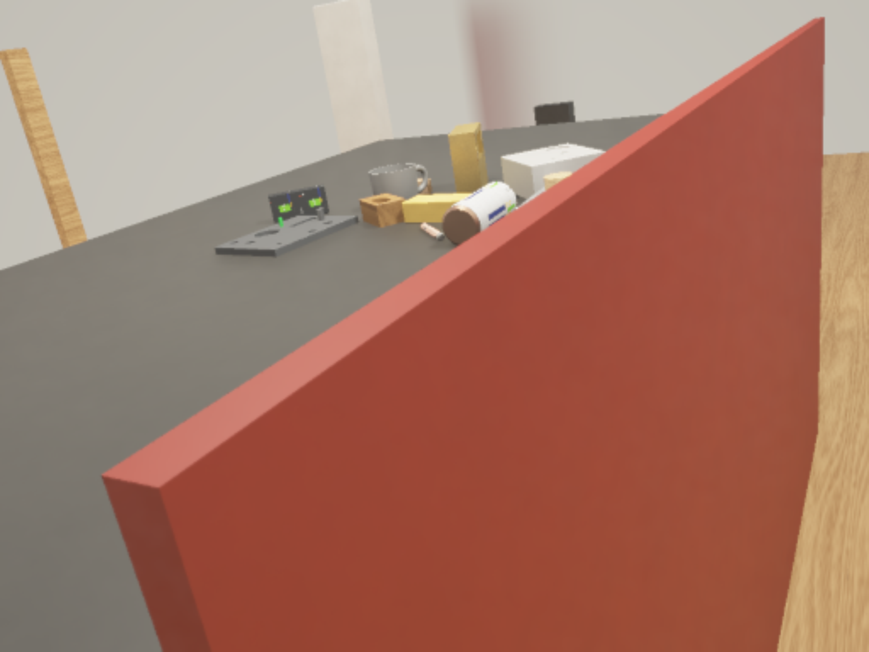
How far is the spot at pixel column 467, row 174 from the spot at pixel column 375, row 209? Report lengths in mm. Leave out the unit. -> 174
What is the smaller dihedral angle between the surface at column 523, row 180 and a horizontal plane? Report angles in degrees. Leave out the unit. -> 90
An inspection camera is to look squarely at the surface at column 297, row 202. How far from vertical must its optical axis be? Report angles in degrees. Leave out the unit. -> 90
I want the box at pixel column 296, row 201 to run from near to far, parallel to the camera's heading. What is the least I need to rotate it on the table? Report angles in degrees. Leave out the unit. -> 81
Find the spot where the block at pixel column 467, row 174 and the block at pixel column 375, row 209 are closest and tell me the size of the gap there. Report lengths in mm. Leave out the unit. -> 107
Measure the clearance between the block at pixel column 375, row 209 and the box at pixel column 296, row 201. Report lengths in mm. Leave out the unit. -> 127
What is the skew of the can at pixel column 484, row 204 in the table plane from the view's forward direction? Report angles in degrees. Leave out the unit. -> 29
